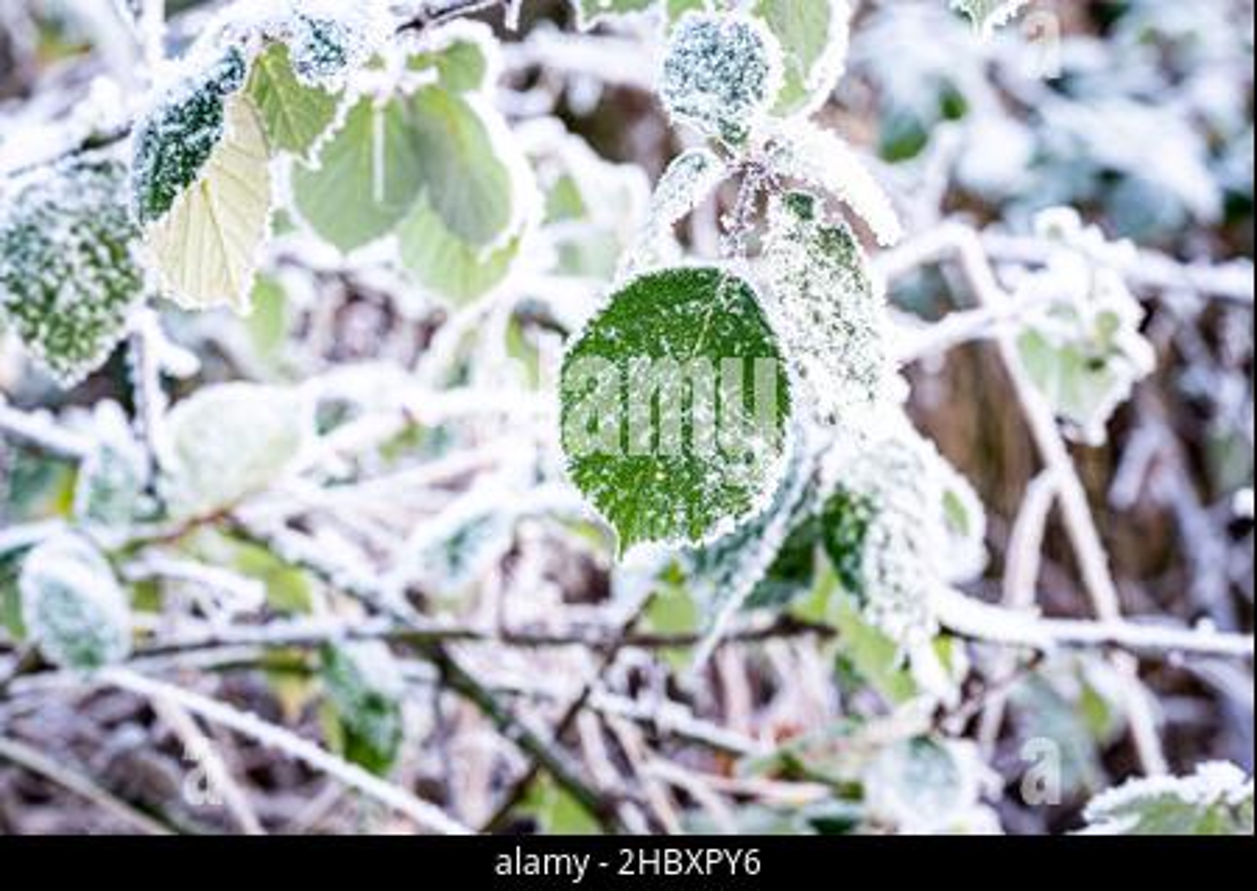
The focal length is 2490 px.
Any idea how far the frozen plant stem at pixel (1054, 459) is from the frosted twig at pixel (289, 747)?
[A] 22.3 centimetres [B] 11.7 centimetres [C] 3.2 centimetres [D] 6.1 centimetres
A
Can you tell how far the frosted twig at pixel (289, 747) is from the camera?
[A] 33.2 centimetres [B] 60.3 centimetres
B
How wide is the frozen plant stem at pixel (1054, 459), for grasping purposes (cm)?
0.6 centimetres
